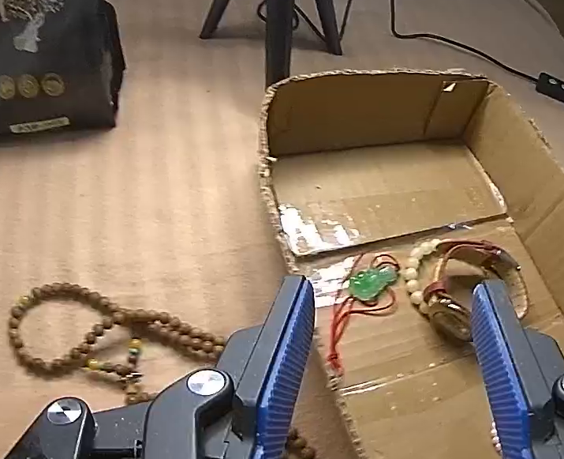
**Question:** Which is the more distant of the spot at pixel (64, 280) and the spot at pixel (396, 98)?
**Answer:** The spot at pixel (396, 98).

**Question:** Give an estimate of the distance between the spot at pixel (357, 334) and the spot at pixel (155, 410). A rough figure will do. Write numbers in words.
**Answer:** Nineteen centimetres.

**Question:** For this image, determine the depth of the spot at pixel (363, 52). A rough figure will do. Write numbers in words.
**Answer:** Forty-one centimetres.

